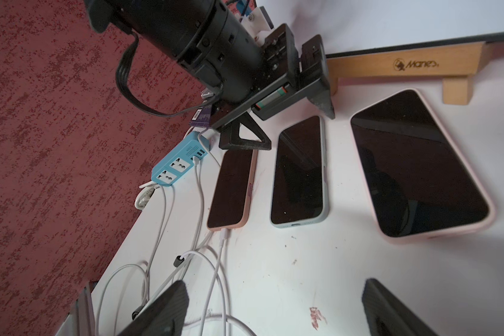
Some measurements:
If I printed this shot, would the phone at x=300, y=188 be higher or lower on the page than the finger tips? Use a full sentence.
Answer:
In the shot, the phone at x=300, y=188 appears higher than the finger tips.
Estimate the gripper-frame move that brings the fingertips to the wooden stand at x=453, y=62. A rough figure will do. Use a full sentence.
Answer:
You'd move 0.14 m to the right, 0.09 m up and 0.11 m forward.
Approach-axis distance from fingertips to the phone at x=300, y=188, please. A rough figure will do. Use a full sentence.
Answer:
Looking down the gripper's axis, the fingertips are behind the phone at x=300, y=188 by 0.15 m.
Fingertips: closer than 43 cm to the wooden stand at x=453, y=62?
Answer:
Yep.
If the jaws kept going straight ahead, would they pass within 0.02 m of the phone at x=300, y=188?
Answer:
Nope.
